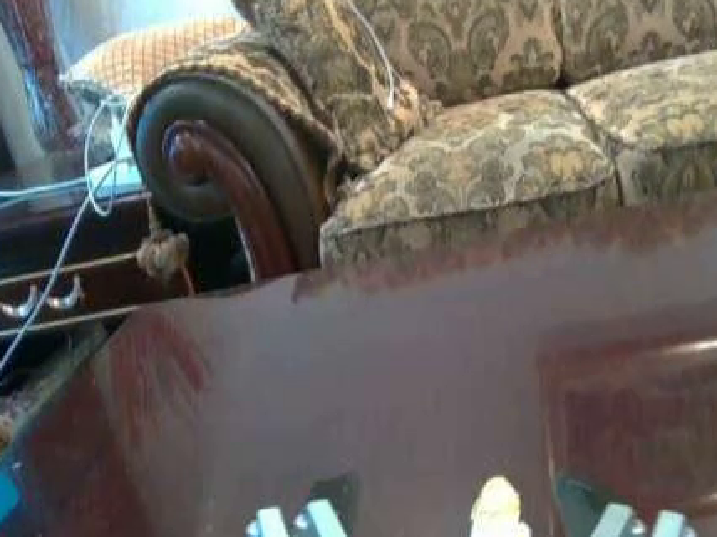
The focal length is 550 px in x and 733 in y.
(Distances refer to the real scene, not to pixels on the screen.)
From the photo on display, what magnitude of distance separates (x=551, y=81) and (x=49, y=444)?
1.25m

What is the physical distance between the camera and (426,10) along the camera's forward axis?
139.2 cm

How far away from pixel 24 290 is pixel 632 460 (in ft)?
4.31

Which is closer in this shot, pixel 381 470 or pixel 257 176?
pixel 381 470

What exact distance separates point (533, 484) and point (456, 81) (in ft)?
4.00

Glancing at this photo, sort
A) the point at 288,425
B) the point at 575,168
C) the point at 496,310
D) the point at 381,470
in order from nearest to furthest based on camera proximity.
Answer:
the point at 381,470 → the point at 288,425 → the point at 496,310 → the point at 575,168

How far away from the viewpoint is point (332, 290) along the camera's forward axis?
0.53 m

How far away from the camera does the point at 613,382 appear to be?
0.31m

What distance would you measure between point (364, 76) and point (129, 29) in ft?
3.72

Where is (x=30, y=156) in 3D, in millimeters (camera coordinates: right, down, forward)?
(-1166, -297, 2125)

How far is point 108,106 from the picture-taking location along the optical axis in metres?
1.41

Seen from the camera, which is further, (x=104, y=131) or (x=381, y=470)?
(x=104, y=131)

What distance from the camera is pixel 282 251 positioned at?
40.12 inches

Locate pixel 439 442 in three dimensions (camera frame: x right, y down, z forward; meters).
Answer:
(0.048, 0.076, 0.310)

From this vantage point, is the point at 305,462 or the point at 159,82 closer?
the point at 305,462

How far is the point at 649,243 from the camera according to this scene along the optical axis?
1.495 ft

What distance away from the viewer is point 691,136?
0.81m

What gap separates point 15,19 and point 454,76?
130.4 centimetres

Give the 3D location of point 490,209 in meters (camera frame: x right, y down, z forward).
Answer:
(0.218, -0.073, 0.885)

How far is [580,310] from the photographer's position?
0.39 meters

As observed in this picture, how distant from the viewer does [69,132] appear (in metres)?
1.81

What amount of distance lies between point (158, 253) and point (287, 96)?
33.4cm

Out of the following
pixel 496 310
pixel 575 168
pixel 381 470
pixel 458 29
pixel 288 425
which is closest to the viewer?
pixel 381 470
